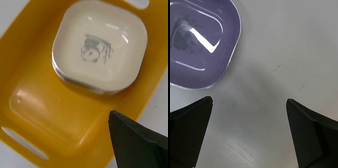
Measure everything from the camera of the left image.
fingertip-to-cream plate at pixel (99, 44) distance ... 24.3 cm
